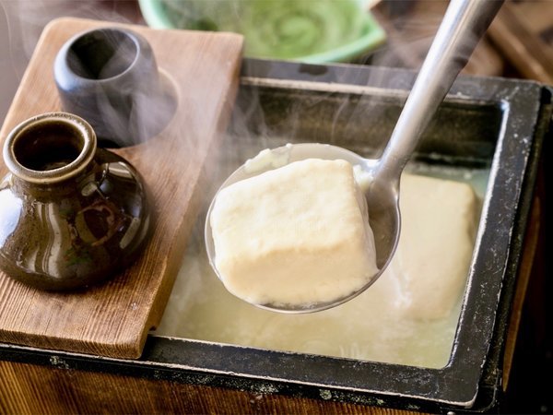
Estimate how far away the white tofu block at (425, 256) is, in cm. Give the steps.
Opposite edges: (444, 179), (420, 319)
Physical size ≈ 7.4 cm
Size in the image = √((444 − 420)² + (319 − 179)²) = 142 px
Focal length ≈ 1570 px
Distance from the camera = focal length × physical size ÷ size in the image = 1570 × 7.4 ÷ 142 = 81.8 cm
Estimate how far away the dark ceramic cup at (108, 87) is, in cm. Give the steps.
Opposite edges: (57, 88), (175, 88)
Physical size ≈ 6.0 cm
Size in the image = 175 − 57 = 118 px
Distance from the camera = focal length × physical size ÷ size in the image = 1570 × 6.0 ÷ 118 = 79.8 cm
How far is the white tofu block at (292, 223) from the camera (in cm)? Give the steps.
Opposite edges: (211, 231), (372, 233)
Physical size ≈ 7.5 cm
Size in the image = √((372 − 211)² + (233 − 231)²) = 161 px
Distance from the camera = focal length × physical size ÷ size in the image = 1570 × 7.5 ÷ 161 = 73.1 cm
